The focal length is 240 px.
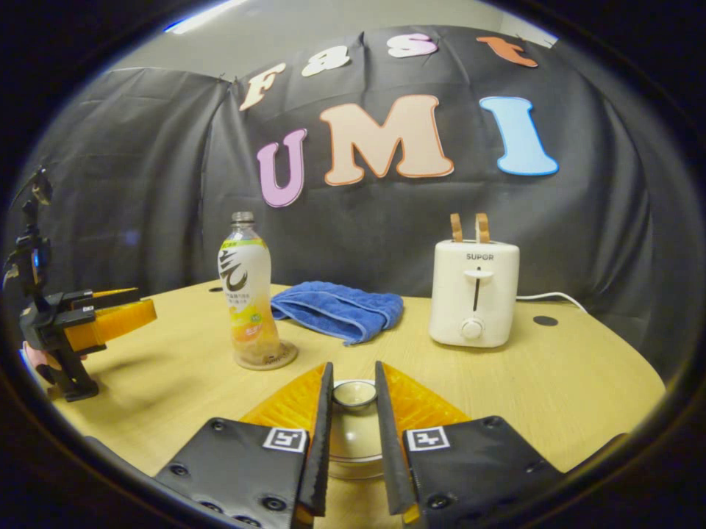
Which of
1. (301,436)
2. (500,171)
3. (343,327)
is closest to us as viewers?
(301,436)

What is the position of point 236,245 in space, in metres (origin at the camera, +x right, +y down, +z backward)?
(-0.140, -0.027, -0.262)

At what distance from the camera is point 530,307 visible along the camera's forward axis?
1.533 ft

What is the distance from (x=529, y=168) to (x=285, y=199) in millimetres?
762

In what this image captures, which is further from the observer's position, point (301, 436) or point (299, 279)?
point (299, 279)

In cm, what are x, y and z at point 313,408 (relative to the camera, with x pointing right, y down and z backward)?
(-1.8, 7.2, -8.7)

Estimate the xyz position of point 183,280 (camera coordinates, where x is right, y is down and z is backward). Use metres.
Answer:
(-0.738, 0.073, -0.846)

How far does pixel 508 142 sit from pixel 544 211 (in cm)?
24.0

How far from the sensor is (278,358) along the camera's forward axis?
11.54 inches

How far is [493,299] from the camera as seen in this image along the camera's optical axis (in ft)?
0.964

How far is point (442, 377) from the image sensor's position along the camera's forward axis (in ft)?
0.827

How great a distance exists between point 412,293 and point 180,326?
2.007 feet

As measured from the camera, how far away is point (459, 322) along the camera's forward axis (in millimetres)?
319

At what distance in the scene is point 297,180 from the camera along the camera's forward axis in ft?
2.417

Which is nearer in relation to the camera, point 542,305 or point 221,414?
point 221,414

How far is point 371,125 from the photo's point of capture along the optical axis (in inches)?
24.81

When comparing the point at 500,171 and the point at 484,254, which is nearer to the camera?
the point at 484,254

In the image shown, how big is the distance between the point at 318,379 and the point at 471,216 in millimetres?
604

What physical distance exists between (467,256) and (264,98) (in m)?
1.137

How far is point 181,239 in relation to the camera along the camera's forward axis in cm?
84.5

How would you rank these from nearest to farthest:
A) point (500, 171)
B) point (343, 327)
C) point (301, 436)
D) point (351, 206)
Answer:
point (301, 436) → point (343, 327) → point (500, 171) → point (351, 206)

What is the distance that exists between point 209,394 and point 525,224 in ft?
2.377

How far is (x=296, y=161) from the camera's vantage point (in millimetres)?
730
